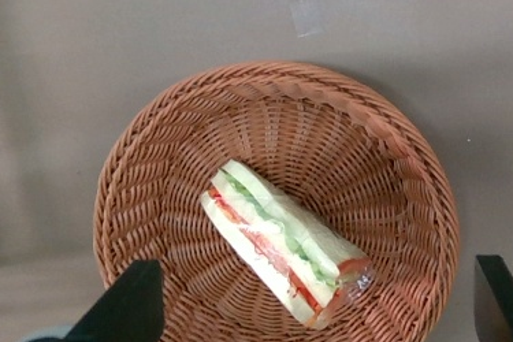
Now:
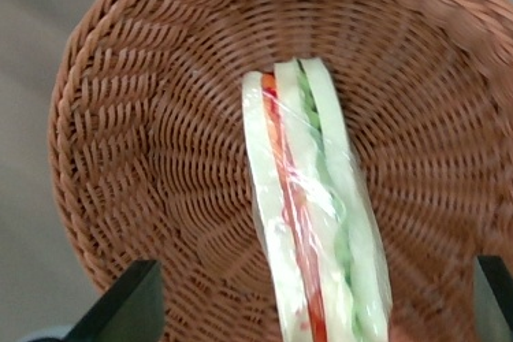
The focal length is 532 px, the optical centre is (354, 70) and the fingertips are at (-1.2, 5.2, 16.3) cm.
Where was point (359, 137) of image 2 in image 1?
[295, 189]
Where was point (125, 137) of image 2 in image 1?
[149, 247]
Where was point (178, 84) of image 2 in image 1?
[173, 199]
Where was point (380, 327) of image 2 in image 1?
[333, 267]
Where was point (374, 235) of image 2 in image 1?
[309, 228]
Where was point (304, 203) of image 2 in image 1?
[262, 237]
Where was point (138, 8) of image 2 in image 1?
[135, 158]
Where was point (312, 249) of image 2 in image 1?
[277, 255]
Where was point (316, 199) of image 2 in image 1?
[267, 230]
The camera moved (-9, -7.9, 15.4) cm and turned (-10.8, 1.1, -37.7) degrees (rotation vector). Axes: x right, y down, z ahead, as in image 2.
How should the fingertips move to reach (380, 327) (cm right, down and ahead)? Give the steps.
Same point in image 1: (333, 267)
Lens distortion: small
Without the rotation = (333, 267) rotated by (10.8, -1.1, 37.7) degrees = (244, 112)
Shift in y = 112 - 327 = -215 px
Pixels from centre = 112 - 70 = 42 px
Depth = (focal length * move down - pixels from centre * move ahead) / shift = (532 * (-7.9) - 42 * 15.4) / (-215) = (-4202.8 - 646.8) / (-215) = -4849.6 / (-215) = 22.6 cm
Right of the camera = (x - centre x) * depth / focal length = (380 - 354) * 22.6 / 532 = 1.1 cm
Down from the camera = (y - centre y) * depth / focal length = (327 - 70) * 22.6 / 532 = 10.9 cm
Offset = (right, down, depth) - fingertips = (1.1, 10.9, 22.6) - (-1.2, 5.2, 16.3) = (2.3, 5.7, 6.3) cm
Between the fingers? no
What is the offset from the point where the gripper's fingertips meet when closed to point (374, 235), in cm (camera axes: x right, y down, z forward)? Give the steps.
Same point in image 1: (309, 228)
Lens distortion: small
Without the rotation = (309, 228) rotated by (10.8, -1.1, 37.7) degrees = (247, 69)
Shift in y = 69 - 235 = -166 px
Pixels from centre = 69 - 70 = -1 px
Depth = (focal length * move down - pixels from centre * move ahead) / shift = (532 * (-7.9) - (-1) * 15.4) / (-166) = (-4202.8 - (-15.4)) / (-166) = -4187.4 / (-166) = 25.2 cm
Right of the camera = (x - centre x) * depth / focal length = (374 - 354) * 25.2 / 532 = 0.9 cm
Down from the camera = (y - centre y) * depth / focal length = (235 - 70) * 25.2 / 532 = 7.8 cm
Offset = (right, down, depth) - fingertips = (0.9, 7.8, 25.2) - (-1.2, 5.2, 16.3) = (2.1, 2.6, 8.9) cm
Between the fingers? no
